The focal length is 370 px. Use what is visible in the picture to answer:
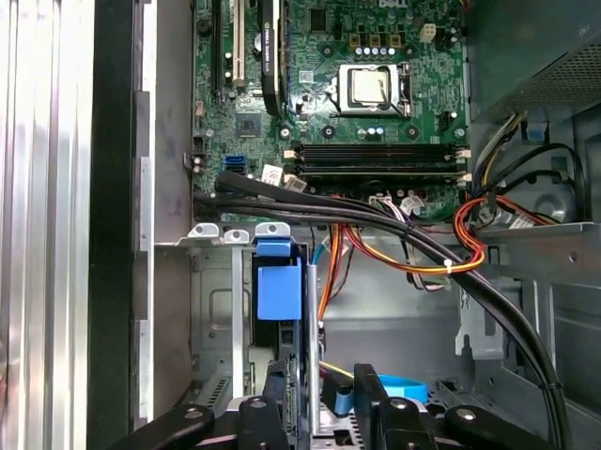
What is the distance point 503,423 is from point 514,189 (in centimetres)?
29.2

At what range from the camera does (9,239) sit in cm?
33.8

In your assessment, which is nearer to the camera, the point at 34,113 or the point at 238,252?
the point at 238,252

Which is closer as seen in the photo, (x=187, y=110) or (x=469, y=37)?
(x=187, y=110)

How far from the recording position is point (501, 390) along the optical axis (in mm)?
286

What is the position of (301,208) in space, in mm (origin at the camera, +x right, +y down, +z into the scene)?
(1, -14, 254)

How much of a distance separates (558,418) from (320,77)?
302 mm

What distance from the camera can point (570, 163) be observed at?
13.49 inches

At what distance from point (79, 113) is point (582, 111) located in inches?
17.94

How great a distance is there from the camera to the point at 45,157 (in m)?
0.342

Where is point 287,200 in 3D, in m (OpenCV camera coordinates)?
(-0.009, -0.020, 0.256)

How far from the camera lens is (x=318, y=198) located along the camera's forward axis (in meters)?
0.257

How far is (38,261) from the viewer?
1.106 ft

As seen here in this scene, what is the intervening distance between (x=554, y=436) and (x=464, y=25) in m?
0.335

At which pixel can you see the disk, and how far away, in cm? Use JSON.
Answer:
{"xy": [280, 310], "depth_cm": 18.2}

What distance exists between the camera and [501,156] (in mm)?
339

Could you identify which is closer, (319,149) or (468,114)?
(319,149)

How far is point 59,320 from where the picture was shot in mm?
335
